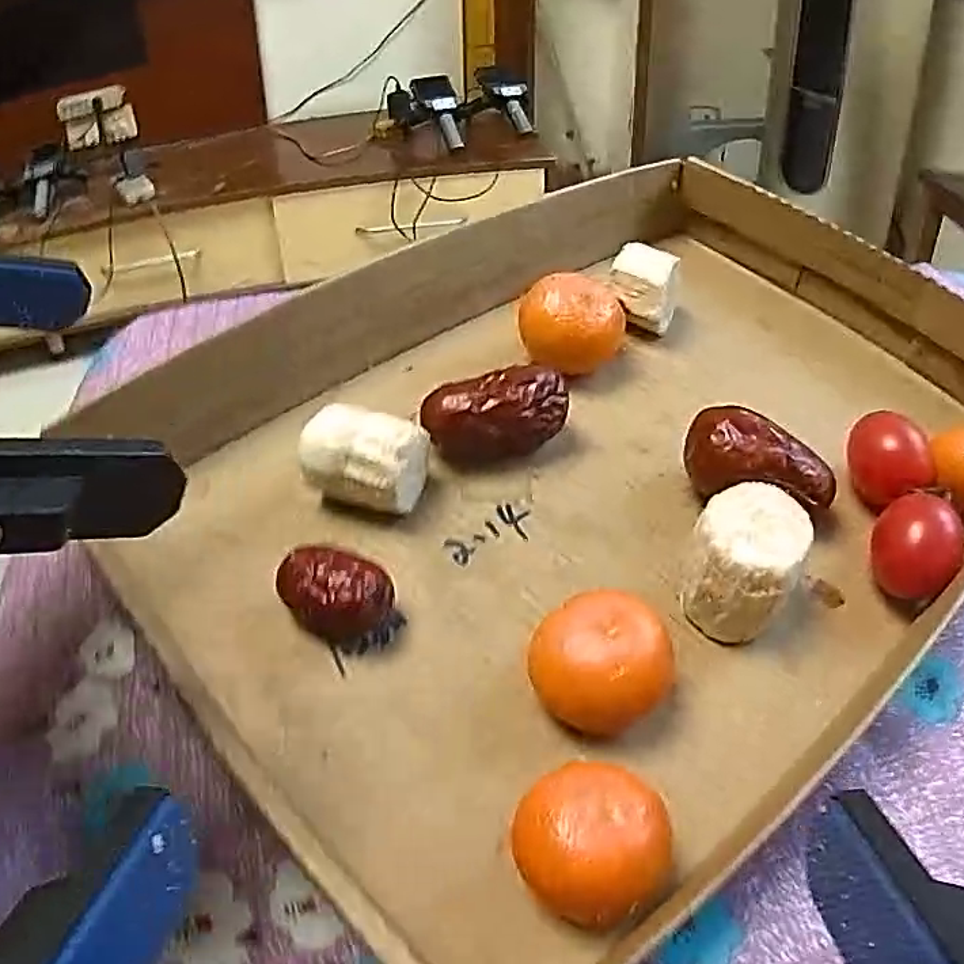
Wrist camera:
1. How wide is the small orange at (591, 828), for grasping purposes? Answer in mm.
32 mm
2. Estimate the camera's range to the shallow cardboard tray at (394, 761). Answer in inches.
7.6 in
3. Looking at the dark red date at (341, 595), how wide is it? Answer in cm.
2.3 cm
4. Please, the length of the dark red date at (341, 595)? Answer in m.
0.032 m
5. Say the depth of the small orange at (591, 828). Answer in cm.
16.0 cm
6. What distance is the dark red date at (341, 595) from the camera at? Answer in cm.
20.4 cm
